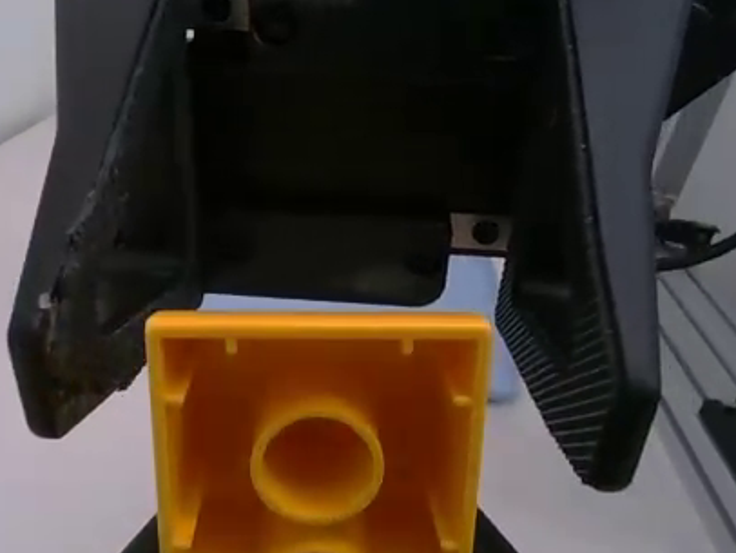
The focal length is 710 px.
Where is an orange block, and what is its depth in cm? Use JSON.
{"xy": [318, 434], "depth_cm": 7.2}
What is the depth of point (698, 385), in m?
0.560
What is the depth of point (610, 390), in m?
0.069
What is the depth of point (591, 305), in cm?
7.7
